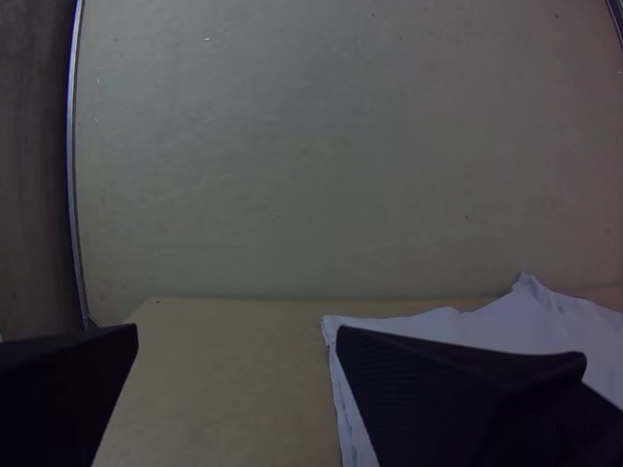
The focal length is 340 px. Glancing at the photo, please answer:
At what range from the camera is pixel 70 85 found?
48.6 cm

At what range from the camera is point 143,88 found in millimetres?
512

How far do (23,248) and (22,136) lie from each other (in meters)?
0.21

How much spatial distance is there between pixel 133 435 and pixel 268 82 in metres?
0.54

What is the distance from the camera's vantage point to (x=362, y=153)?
563 mm

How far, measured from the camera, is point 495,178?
58.6 cm

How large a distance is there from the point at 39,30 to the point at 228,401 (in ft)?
2.35

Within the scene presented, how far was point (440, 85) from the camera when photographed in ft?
1.81

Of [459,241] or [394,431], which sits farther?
[459,241]

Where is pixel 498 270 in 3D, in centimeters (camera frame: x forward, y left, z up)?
(61.4, -39.1, -6.9)

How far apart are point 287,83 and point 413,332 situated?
1.430 ft

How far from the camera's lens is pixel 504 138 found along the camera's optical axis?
0.57 metres

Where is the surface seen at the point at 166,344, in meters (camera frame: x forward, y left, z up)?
(0.356, 0.167, -0.133)

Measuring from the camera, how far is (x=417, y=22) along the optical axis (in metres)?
0.53

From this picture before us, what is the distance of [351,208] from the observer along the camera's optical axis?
57.6 centimetres

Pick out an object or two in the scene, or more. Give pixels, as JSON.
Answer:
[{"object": "shirt", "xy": [617, 358]}]

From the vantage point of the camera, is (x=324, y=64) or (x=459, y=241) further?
(x=459, y=241)

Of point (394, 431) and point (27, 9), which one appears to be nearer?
point (394, 431)
